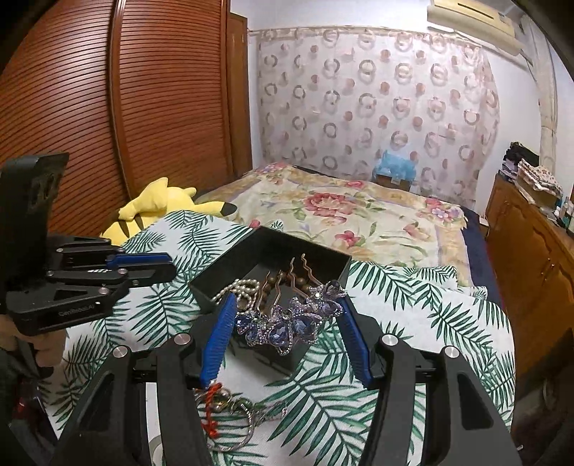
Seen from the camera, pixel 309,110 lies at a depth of 182 centimeters.
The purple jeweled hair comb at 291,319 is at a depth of 11 centimeters.
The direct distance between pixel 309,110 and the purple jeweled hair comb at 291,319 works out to 214 centimeters.
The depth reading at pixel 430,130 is 139 centimeters.
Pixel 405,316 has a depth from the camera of 23 centimeters.
